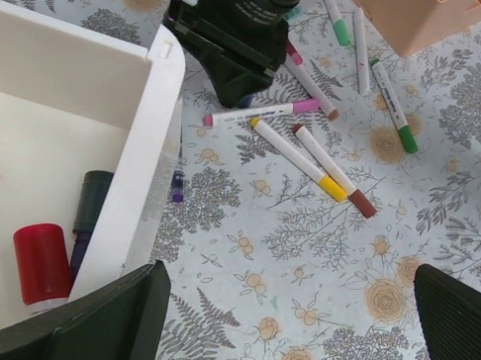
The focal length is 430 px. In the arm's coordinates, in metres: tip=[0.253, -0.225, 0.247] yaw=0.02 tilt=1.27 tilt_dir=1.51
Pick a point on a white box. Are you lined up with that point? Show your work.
White box: at (20, 101)
Spot straight below the gripper: (226, 338)
Gap right in the picture ~ -0.130 m
Gap up in the picture ~ 0.102 m
Picture right, in the arm's axes = (cos(yaw), sin(yaw)) = (cos(0.02), sin(0.02)) = (1.000, 0.020)
Picture up, in the arm's axes = (-sin(yaw), cos(yaw)) = (-0.020, 1.000)
Move = gap right * picture right + gap up * picture up = -0.130 * (1.000, 0.020) + 0.102 * (-0.020, 1.000) = (-0.132, 0.099) m
Goal = tip + move = (0.253, -0.225) + (-0.132, 0.099) = (0.121, -0.126) m
Distance to move = sqrt((-0.132)**2 + 0.099**2) = 0.165 m
Lined up (within 0.02 m)? 0.165 >= 0.02, so no
